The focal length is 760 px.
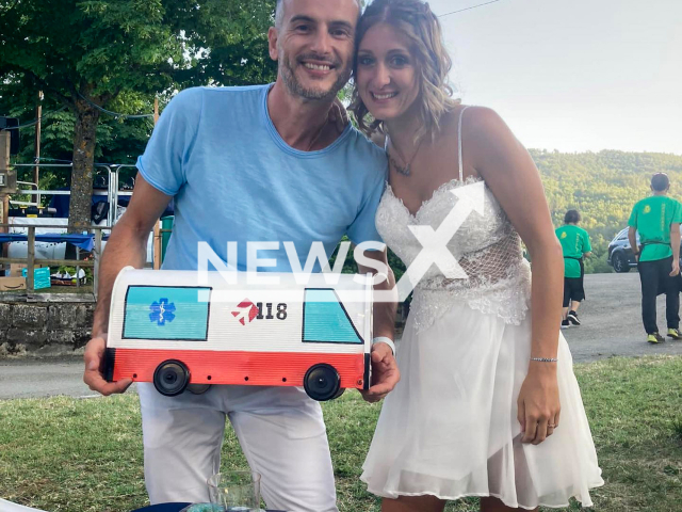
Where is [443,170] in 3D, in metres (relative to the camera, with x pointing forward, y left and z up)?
(2.35, -0.32, 0.26)

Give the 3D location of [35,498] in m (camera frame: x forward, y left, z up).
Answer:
(4.59, 1.83, -1.46)

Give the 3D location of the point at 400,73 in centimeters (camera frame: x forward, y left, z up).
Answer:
(229, -18, 55)

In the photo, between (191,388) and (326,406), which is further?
(326,406)

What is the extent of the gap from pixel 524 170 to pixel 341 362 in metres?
0.81

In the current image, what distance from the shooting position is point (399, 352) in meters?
2.52

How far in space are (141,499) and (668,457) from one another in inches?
130

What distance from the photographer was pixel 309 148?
7.56 feet

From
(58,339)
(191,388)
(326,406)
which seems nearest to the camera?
(191,388)

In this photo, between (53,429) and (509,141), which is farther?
(53,429)

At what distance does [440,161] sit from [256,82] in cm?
1098

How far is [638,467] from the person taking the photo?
4.71 meters

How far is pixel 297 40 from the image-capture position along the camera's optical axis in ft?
7.18

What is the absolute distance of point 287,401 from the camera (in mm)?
2215

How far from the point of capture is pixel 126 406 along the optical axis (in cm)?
680

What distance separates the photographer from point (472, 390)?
2301 millimetres

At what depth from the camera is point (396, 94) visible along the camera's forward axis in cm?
232

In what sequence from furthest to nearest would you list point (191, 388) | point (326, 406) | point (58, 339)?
point (58, 339) > point (326, 406) > point (191, 388)

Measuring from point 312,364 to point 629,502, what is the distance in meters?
3.11

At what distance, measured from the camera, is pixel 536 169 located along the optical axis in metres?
2.23

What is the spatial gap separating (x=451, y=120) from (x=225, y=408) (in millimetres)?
1096

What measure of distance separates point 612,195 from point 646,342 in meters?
10.4

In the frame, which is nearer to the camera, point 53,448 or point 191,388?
point 191,388
